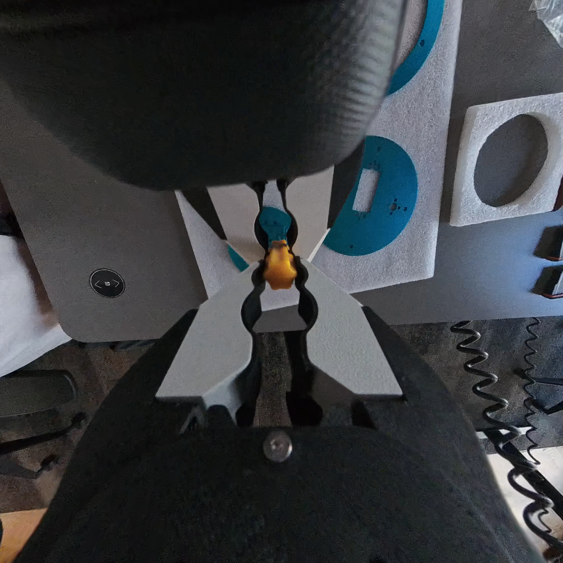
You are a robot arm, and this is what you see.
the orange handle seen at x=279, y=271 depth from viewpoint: 0.119 m.
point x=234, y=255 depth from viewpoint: 0.259 m.
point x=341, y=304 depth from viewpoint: 0.097 m.
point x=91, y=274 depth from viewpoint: 0.255 m.
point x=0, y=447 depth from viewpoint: 1.042 m.
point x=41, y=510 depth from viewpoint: 1.468 m.
